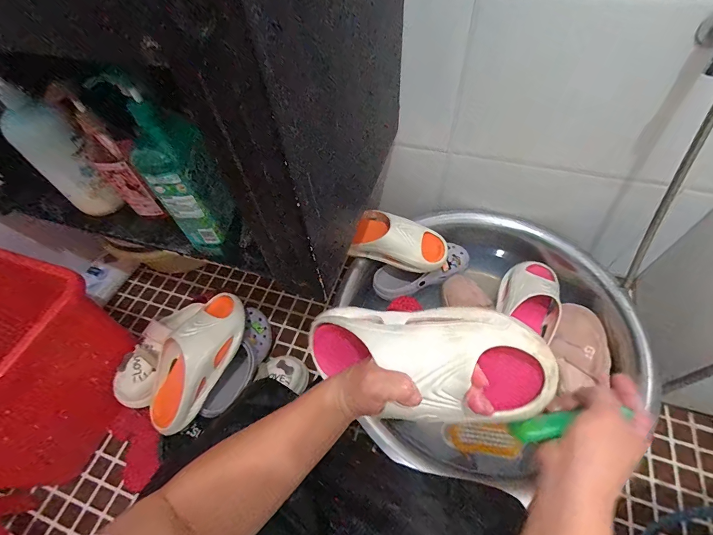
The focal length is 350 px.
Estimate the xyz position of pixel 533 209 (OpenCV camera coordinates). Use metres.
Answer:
(0.418, -0.136, 0.816)

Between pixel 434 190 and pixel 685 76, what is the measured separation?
1.462ft

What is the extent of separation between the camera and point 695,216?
69.4 cm

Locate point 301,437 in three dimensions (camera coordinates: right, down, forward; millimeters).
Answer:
(-51, 158, 320)

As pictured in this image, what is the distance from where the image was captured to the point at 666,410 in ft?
2.338

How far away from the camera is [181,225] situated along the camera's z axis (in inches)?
20.02

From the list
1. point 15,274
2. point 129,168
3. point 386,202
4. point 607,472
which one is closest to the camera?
point 607,472

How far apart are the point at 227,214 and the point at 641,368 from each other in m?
0.776

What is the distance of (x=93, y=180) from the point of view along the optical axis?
0.582 meters

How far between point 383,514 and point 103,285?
0.967m

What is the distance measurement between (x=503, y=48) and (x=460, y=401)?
1.943 feet

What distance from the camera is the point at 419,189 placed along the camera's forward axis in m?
0.834

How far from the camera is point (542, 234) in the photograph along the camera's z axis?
0.796 metres

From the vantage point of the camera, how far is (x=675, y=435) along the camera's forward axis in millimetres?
698

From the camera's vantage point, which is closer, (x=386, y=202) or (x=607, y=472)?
(x=607, y=472)

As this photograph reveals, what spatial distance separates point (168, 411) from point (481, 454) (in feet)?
1.997

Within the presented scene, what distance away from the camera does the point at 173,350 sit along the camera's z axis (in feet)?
2.211

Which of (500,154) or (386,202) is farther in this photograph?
(386,202)

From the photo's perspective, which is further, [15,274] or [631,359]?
[631,359]

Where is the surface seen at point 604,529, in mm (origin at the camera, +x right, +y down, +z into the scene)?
(181, 191, 252)

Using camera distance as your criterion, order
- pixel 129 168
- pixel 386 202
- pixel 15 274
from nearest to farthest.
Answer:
1. pixel 129 168
2. pixel 15 274
3. pixel 386 202

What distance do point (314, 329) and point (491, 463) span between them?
0.457 meters

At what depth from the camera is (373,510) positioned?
380mm
